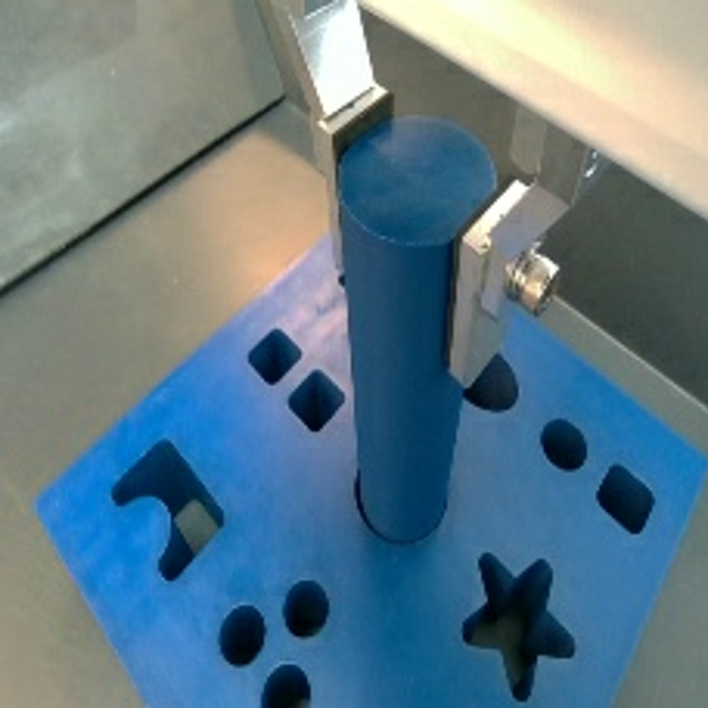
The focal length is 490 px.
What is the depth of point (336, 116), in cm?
12.4
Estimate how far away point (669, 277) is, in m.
0.29
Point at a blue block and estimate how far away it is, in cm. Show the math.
Location: (569, 507)
Opposite edges: (97, 444), (625, 663)
Size in pixels = √((625 - 97)² + (663 - 444)²) = 572 px
Actual size ≈ 24.4 cm
Depth = focal length × actual size / size in pixels = 490 × 24.4 / 572 = 20.9 cm
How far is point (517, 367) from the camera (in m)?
0.26
